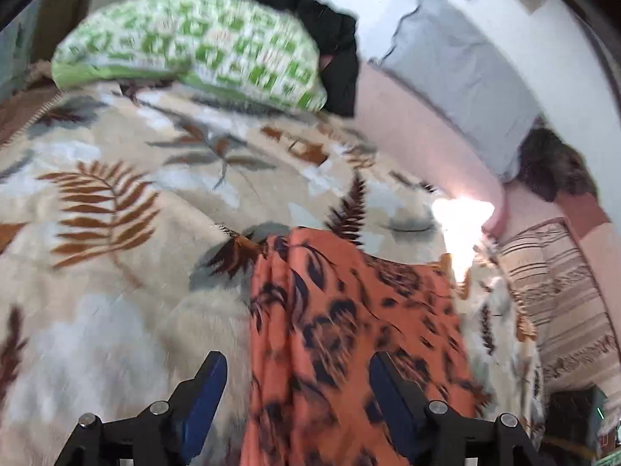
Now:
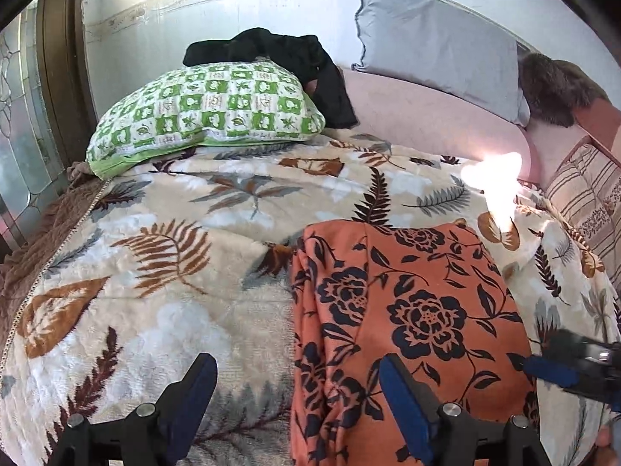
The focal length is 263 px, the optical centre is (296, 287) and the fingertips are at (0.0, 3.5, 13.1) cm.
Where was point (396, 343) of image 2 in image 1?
[368, 415]
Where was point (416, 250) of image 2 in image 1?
[395, 292]
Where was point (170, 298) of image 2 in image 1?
[95, 282]
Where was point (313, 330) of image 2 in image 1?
[281, 376]
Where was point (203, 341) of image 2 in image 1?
[134, 358]
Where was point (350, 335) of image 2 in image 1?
[326, 398]
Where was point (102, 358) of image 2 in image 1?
[2, 351]
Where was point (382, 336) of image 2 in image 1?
[356, 406]
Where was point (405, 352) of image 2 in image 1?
[374, 420]
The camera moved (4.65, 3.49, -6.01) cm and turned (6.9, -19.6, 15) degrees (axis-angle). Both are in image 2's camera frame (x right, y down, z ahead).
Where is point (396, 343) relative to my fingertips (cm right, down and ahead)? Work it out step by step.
Match in image 1: (368, 415)
Lens distortion: noticeable, but triangulation still works here
Corrected for the turn = (368, 415) rotated by (-6.9, 19.6, -15) degrees = (538, 445)
Parallax in x = 538 − 396 = 142 px
Pixels from centre = 538 − 296 = 242 px
Depth = (focal length × move right − pixels from centre × move ahead) ÷ parallax = (263 × 4.65 − 242 × (-6.01)) ÷ 142 = (1222.95 − (-1454.42)) ÷ 142 = 2677.37 ÷ 142 = 18.9 cm
Right of the camera ≈ 7.6 cm
Down from the camera ≈ 4.3 cm
Offset = (right, down, depth) − fingertips = (7.6, 4.3, 18.9) − (0.0, 3.5, 13.1) = (7.6, 0.8, 5.8) cm
Would the fingertips close on that exact spot? no
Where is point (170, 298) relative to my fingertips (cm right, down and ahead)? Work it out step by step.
Match in image 1: (95, 282)
Lens distortion: too large to triangulate
Estimated depth ≈ 23.9 cm
Right of the camera ≈ -12.5 cm
Down from the camera ≈ 1.1 cm
Offset = (right, down, depth) − fingertips = (-12.5, 1.1, 23.9) − (0.0, 3.5, 13.1) = (-12.5, -2.4, 10.8) cm
Would the fingertips close on that exact spot? no
